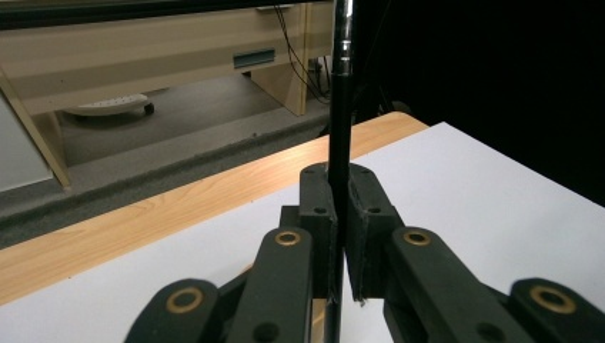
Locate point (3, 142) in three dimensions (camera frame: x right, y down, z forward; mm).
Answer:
(-1010, -97, 1038)

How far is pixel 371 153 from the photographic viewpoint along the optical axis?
1.613ft

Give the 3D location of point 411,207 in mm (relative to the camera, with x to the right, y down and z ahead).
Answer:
(140, 48, 401)

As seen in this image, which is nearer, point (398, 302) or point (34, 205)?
point (398, 302)

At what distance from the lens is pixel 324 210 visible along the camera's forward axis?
8.1cm

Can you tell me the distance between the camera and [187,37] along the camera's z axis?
1.23m

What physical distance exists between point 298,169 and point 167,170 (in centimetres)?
110.4

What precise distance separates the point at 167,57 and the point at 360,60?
85.2cm

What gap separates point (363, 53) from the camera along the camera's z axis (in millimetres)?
1454

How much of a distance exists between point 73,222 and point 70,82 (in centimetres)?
51.4

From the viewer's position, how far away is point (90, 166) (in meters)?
1.37

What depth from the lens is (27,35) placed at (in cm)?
95.0

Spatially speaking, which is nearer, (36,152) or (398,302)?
(398,302)

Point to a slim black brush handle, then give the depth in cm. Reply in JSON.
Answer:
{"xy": [340, 107], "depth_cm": 9.0}

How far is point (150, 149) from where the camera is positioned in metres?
1.49

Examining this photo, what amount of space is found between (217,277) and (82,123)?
1.76 m

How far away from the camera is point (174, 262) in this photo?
1.051ft

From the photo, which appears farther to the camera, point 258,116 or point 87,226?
point 258,116
